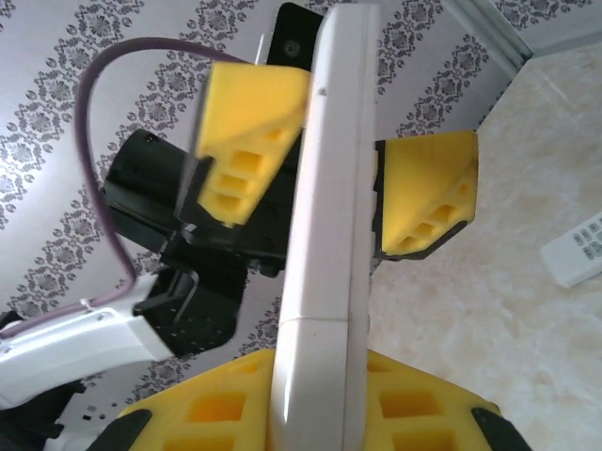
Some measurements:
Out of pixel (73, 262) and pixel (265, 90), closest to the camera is pixel (265, 90).
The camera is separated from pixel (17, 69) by 56 centimetres.
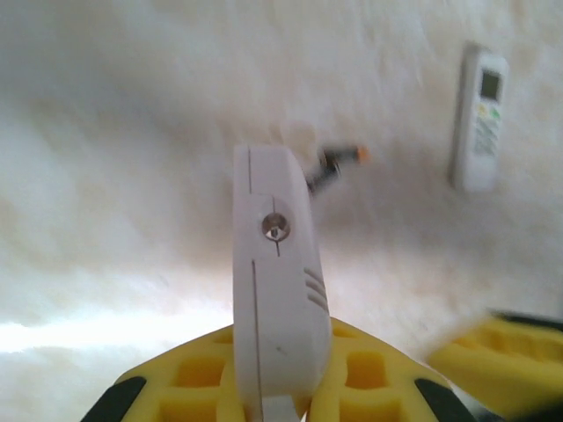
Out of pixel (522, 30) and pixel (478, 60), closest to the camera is pixel (478, 60).
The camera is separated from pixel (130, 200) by 19 centimetres.
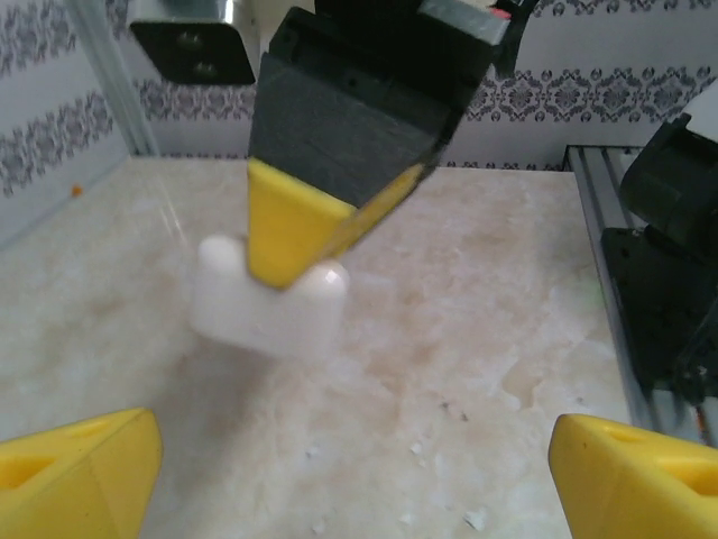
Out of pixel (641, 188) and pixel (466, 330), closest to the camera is pixel (641, 188).
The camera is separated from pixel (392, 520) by 27 centimetres.
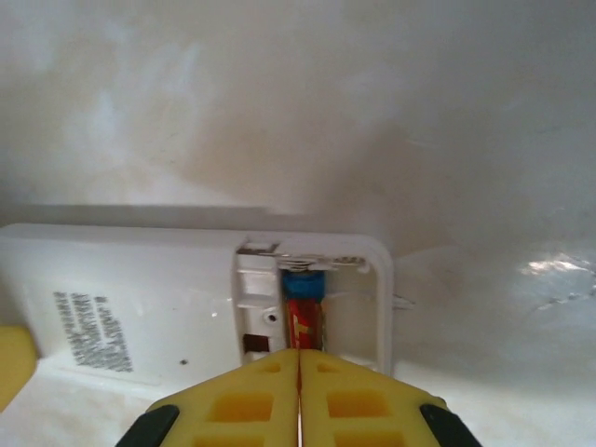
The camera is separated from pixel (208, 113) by 9 centimetres.
